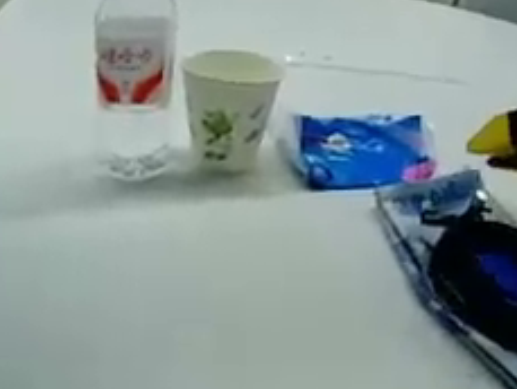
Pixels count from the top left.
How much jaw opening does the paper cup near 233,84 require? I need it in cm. 5.8
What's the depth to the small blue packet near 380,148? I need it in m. 0.410
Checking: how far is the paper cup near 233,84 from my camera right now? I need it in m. 0.304
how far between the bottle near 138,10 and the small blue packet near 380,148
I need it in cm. 23.7
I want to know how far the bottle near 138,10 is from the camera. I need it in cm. 25.6
